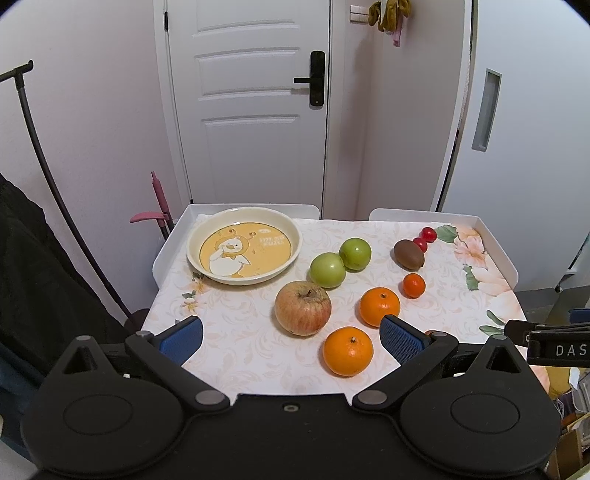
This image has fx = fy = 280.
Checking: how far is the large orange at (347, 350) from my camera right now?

Its depth is about 0.295 m.

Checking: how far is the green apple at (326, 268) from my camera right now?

Its depth is about 0.403 m.

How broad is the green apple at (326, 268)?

I'd say 0.053 m.

